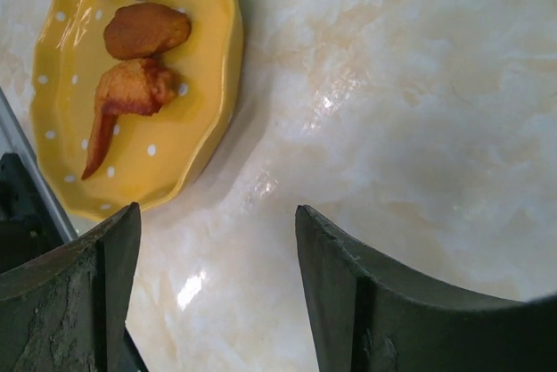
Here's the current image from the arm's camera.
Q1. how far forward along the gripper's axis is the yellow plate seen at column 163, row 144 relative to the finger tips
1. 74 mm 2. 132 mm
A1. 1

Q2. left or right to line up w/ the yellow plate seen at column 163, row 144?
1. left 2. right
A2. 1

